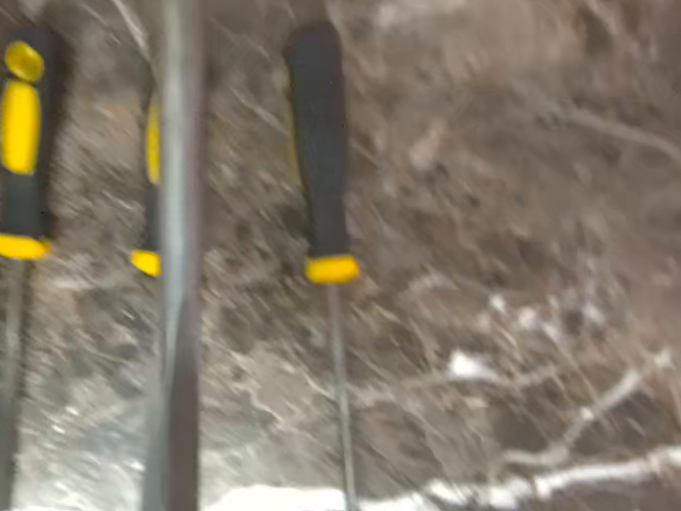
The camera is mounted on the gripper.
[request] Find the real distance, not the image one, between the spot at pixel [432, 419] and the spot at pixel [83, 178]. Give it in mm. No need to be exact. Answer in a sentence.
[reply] That's roughly 116 mm.
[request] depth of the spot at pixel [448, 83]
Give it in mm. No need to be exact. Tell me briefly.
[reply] Around 189 mm.
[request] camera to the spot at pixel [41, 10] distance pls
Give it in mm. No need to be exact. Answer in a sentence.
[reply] It's 176 mm away.
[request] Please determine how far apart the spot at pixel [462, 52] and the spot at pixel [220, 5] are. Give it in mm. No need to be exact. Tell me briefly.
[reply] Around 66 mm.
